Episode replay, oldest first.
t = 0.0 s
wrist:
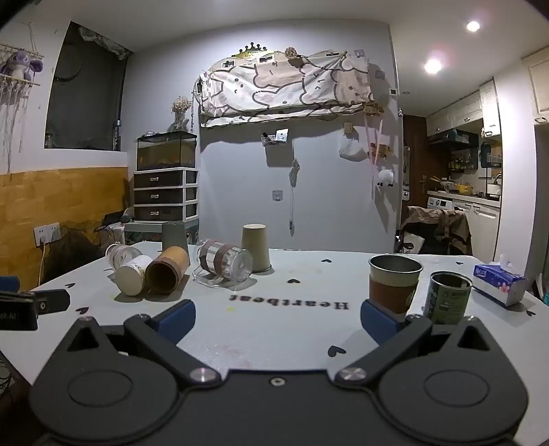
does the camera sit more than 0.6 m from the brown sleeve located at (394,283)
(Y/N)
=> N
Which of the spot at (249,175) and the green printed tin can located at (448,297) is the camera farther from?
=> the spot at (249,175)
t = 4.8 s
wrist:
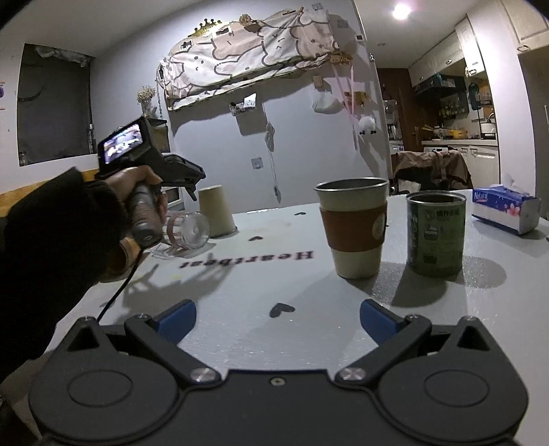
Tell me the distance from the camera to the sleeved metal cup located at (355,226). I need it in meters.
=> roughly 0.24 m
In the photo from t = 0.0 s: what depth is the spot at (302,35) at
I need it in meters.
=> roughly 1.11 m
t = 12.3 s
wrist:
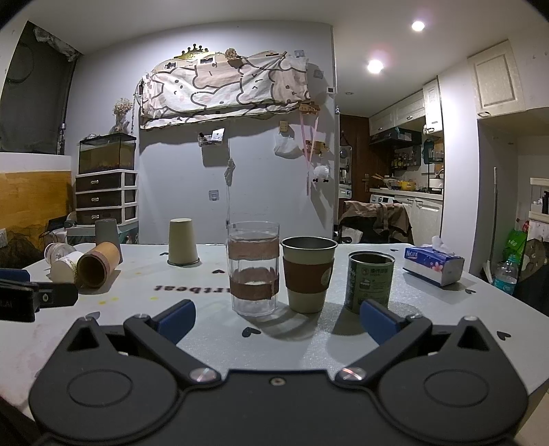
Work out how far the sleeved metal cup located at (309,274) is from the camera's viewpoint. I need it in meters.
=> roughly 0.34 m
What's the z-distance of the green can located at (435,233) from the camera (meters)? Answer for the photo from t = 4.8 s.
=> roughly 0.22 m
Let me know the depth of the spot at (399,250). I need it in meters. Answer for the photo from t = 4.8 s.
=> roughly 0.32 m
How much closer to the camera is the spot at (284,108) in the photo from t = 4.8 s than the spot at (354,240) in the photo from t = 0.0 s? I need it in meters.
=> 0.19 m
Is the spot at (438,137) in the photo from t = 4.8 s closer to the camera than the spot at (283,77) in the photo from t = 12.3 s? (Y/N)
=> N
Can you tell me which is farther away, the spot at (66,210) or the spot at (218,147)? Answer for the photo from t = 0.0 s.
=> the spot at (218,147)
